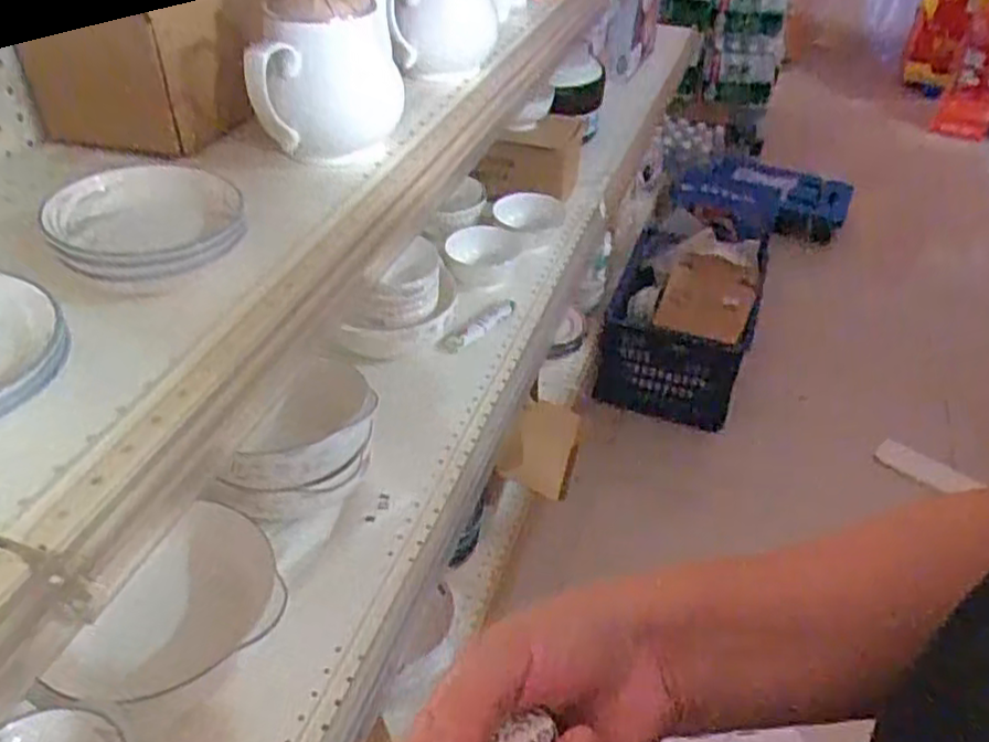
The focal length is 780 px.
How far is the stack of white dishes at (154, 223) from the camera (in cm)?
56.2
